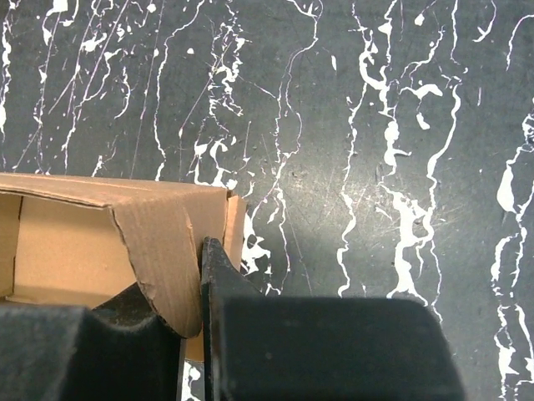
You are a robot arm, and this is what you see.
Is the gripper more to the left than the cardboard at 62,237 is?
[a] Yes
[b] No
[b]
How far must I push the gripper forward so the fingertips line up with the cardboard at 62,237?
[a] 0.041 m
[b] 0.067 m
[b]
